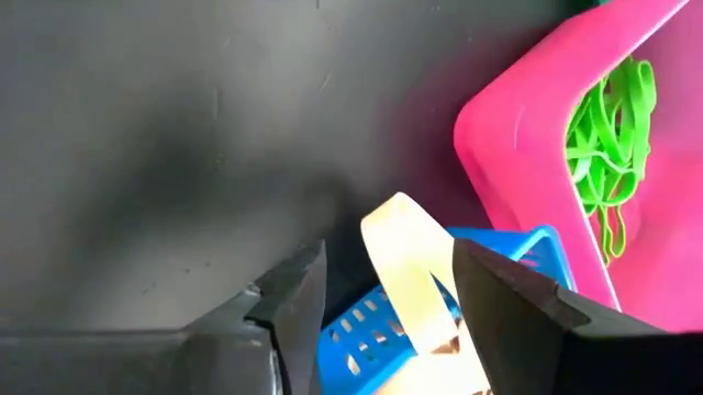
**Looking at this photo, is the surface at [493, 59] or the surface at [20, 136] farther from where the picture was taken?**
The surface at [493, 59] is more distant.

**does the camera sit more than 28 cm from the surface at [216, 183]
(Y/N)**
N

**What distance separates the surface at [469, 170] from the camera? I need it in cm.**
Estimated at 18.4 cm.

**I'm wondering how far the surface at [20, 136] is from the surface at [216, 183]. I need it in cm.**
Estimated: 6.1 cm.

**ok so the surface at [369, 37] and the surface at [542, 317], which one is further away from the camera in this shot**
That's the surface at [369, 37].

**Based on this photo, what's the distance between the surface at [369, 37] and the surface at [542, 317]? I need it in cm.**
roughly 13.0 cm

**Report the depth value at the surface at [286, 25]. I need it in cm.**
Roughly 13.8 cm.

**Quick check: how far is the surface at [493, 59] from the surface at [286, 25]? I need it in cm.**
My estimate is 11.1 cm.

